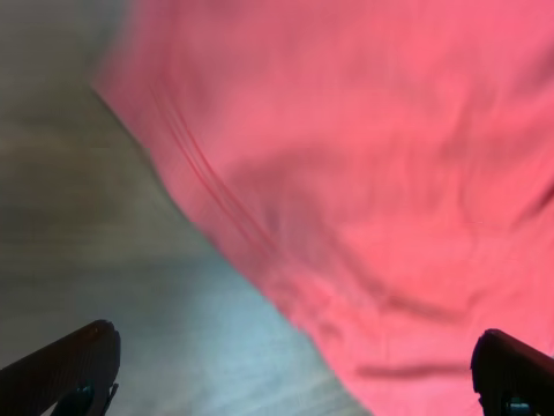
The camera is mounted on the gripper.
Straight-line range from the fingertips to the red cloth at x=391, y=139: 0.147 m.
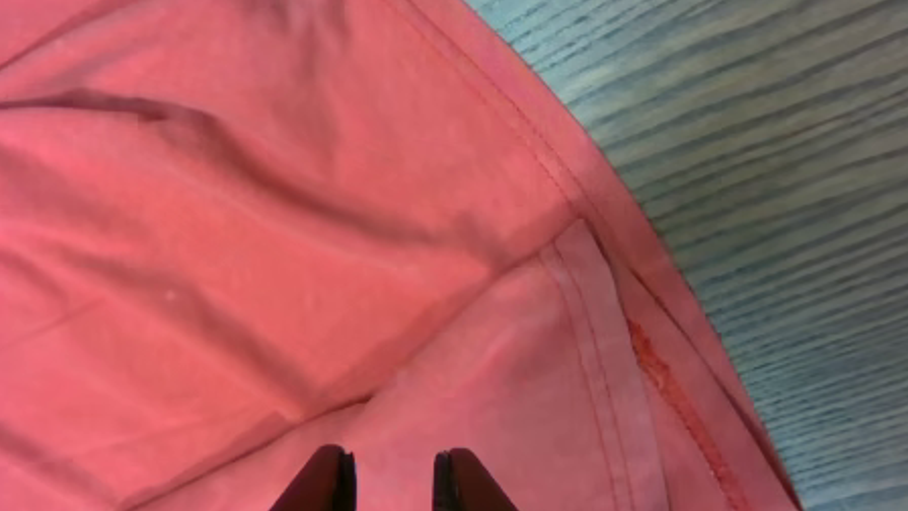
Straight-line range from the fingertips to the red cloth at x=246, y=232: 0.179 m.
